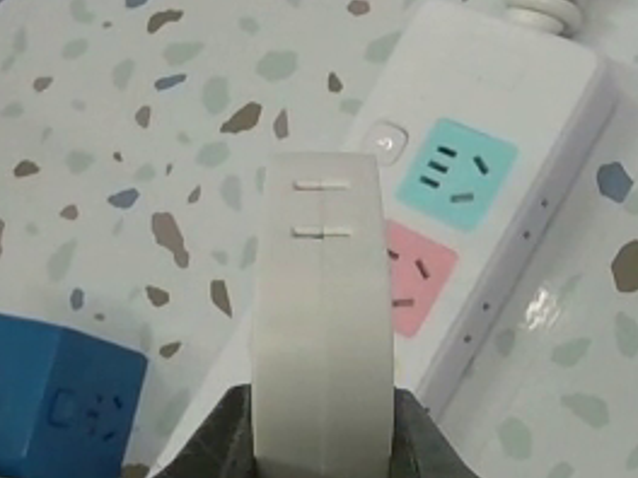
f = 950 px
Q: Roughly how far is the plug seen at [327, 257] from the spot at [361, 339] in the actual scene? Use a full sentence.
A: From the plug seen at [327, 257] to the spot at [361, 339] it is 1.2 centimetres.
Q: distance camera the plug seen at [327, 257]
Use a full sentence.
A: Along the camera's viewing axis, the plug seen at [327, 257] is 11.6 centimetres out.
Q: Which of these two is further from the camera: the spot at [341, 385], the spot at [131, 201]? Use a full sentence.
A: Ranking the spot at [341, 385] and the spot at [131, 201] by depth, the farther comes out as the spot at [131, 201].
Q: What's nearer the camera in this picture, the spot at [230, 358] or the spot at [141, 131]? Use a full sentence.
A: Between the spot at [230, 358] and the spot at [141, 131], the one more in the foreground is the spot at [230, 358].
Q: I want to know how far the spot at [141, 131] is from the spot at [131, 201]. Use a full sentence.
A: Going straight from the spot at [141, 131] to the spot at [131, 201] covers 3.4 centimetres.
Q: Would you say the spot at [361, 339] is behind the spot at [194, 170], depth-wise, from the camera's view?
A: no
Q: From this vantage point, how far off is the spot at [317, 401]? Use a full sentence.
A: From where the picture was taken, the spot at [317, 401] is about 10.9 centimetres away.
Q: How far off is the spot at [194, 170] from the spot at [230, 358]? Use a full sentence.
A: A string stretched from the spot at [230, 358] to the spot at [194, 170] would measure 9.8 centimetres.
